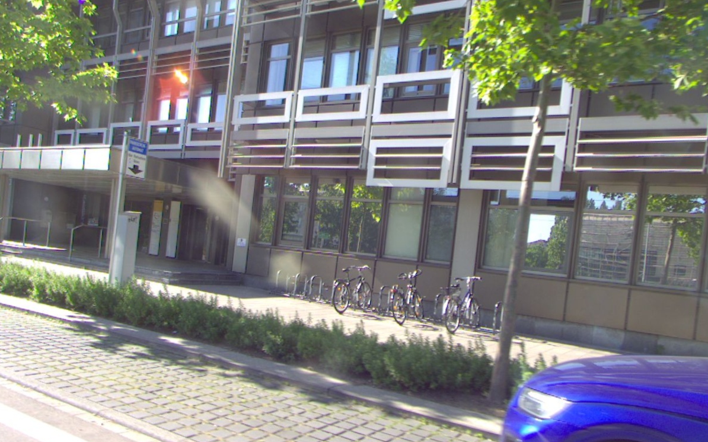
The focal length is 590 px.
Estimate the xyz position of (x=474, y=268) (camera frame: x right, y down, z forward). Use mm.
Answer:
(2902, 1108, 13991)

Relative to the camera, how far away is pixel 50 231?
23.4 metres

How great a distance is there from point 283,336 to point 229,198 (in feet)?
48.6

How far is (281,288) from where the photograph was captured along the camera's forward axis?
1728cm

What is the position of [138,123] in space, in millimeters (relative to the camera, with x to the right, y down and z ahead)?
(-8767, -3770, 24289)

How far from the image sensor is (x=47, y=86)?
498 inches

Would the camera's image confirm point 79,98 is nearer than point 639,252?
No

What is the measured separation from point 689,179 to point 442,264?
5.63m

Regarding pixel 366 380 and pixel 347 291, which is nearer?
pixel 366 380

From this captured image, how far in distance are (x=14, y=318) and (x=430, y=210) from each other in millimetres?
9532

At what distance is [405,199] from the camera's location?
51.2ft

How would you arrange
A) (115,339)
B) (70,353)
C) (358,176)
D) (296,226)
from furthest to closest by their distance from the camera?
(296,226) → (358,176) → (115,339) → (70,353)

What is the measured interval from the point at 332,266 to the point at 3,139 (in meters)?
19.7

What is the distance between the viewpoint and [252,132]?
1710cm

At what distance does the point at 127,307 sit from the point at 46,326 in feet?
3.93

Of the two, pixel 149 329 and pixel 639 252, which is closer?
pixel 149 329

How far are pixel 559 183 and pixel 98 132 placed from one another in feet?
68.2

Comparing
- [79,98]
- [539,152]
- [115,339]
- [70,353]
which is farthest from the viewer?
[79,98]

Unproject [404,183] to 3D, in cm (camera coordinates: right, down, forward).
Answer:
(120, -85, 1413)

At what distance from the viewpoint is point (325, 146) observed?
15.4 m

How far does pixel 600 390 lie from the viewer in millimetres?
3158

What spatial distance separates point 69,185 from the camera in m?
24.5

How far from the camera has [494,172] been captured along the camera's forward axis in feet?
45.9
